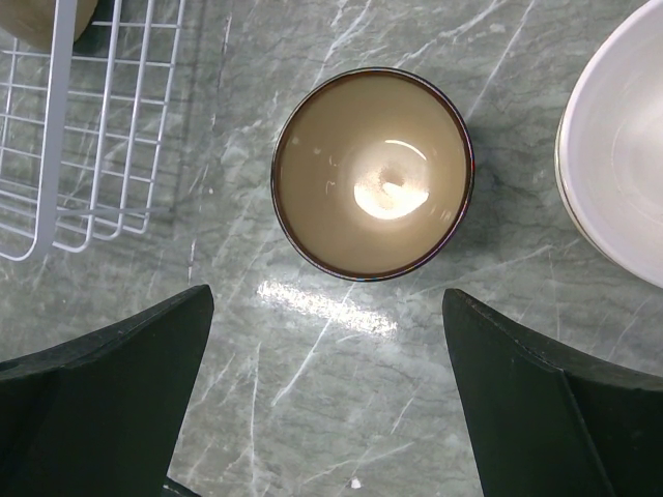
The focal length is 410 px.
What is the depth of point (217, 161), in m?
0.322
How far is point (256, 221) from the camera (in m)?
0.310
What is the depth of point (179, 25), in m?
0.330
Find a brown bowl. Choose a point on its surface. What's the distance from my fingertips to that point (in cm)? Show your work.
Where the fingertips would meet: pixel (324, 297), depth ≈ 14.9 cm
Brown bowl: pixel (374, 161), depth ≈ 26.1 cm
Forward = object depth - fingertip depth = 26.1 - 14.9 = 11.2 cm
Right of the fingertips ≈ 2.8 cm
Down from the fingertips ≈ -7.3 cm
Straight-line distance = √(forward² + right² + down²) = √(11.2² + 2.8² + (-7.3)²) = 13.7 cm
